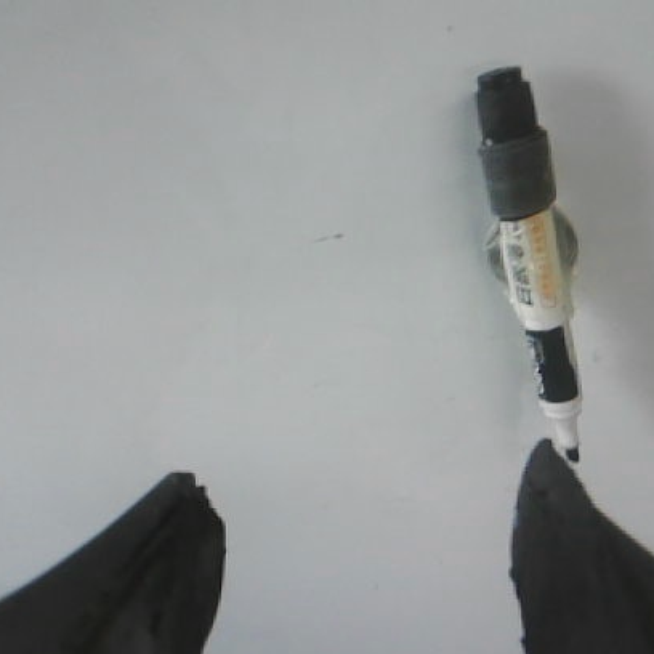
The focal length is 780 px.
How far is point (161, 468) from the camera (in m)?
0.332
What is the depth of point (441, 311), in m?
0.284
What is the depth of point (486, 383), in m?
0.299
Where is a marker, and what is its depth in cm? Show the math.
Position in the image: (513, 151)
Edges: (503, 270), (561, 261)
Apparent size = √((561 - 503)² + (270 - 261)²) = 59 px
True size ≈ 1.8 cm
Distance = focal length × true size / apparent size = 780 × 1.8 / 59 = 23.8 cm
